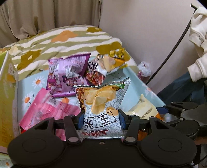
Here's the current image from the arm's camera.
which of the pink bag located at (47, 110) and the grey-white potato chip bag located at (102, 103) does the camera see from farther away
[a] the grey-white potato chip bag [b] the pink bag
b
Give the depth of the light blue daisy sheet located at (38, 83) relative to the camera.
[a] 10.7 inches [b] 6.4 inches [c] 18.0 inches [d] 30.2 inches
a
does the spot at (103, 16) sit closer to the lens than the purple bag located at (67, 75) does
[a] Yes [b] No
b
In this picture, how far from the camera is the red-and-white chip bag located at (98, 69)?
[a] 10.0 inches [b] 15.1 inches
a
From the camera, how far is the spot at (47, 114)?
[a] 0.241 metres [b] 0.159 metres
b
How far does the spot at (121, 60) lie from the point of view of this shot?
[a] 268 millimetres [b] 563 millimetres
a
